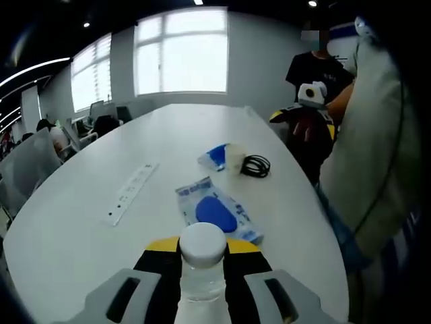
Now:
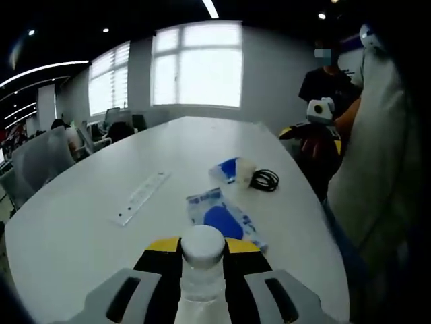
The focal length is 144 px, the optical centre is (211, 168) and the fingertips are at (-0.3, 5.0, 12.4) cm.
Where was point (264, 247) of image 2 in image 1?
[260, 237]
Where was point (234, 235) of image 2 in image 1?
[228, 227]
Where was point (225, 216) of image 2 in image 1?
[217, 206]
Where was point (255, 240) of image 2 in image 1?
[250, 230]
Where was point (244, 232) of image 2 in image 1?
[238, 222]
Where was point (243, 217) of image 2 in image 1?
[236, 206]
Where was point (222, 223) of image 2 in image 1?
[215, 214]
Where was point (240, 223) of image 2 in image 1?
[233, 212]
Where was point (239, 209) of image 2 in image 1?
[231, 198]
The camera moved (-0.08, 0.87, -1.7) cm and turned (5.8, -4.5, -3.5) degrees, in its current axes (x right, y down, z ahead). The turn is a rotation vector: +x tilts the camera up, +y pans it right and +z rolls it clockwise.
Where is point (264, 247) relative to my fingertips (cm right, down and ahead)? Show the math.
In image 1: (260, 237)
Lens distortion: too large to triangulate
Depth ≈ 26.8 cm
Right of the camera ≈ 11.9 cm
Down from the camera ≈ 17.4 cm
Offset = (right, down, depth) − fingertips = (11.9, 17.4, 26.8) − (-0.3, 5.0, 12.4) = (12.2, 12.4, 14.4) cm
If I closed now, would that point be between the fingertips? no
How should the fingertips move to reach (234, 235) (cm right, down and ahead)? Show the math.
In image 1: (228, 227)
Lens distortion: too large to triangulate
Depth ≈ 29.6 cm
Right of the camera ≈ 5.3 cm
Down from the camera ≈ 15.2 cm
Offset = (right, down, depth) − fingertips = (5.3, 15.2, 29.6) − (-0.3, 5.0, 12.4) = (5.6, 10.2, 17.2) cm
If I closed now, would that point be between the fingertips? no
